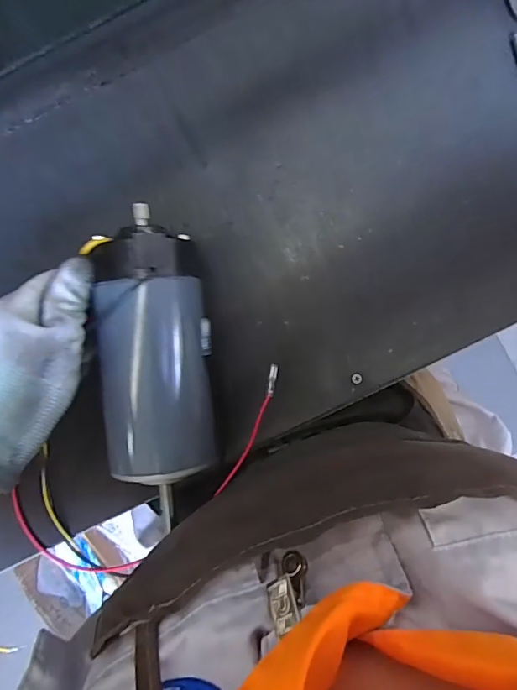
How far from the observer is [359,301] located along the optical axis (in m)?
0.366

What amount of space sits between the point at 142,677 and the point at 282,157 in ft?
1.085

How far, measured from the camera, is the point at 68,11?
35.8cm

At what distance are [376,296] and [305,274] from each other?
5.7 cm

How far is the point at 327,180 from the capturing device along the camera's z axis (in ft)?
1.183

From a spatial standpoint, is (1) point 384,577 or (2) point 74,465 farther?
(2) point 74,465

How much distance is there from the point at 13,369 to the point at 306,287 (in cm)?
20.9

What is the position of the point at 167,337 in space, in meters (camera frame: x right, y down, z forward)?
(-0.061, -0.005, 0.316)

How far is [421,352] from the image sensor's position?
1.192 feet

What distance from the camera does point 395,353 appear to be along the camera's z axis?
0.366 meters

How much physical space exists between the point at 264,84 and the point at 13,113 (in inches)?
7.58

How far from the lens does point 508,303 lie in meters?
0.361

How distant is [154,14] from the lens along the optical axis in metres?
0.356

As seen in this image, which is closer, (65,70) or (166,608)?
(166,608)

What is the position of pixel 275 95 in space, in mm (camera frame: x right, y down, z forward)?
(13, -189, 357)

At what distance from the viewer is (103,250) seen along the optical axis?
12.03 inches

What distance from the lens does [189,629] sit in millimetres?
186

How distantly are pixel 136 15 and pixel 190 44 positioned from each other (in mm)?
48

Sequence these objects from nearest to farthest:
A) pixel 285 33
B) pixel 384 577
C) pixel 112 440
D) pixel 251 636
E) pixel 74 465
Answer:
pixel 251 636, pixel 384 577, pixel 112 440, pixel 285 33, pixel 74 465

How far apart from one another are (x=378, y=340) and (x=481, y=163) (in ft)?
0.505

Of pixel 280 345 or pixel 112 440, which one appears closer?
pixel 112 440

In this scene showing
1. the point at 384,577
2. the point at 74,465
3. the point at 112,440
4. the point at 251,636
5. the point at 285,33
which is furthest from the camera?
the point at 74,465

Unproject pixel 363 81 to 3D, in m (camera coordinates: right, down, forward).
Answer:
(0.079, -0.198, 0.355)
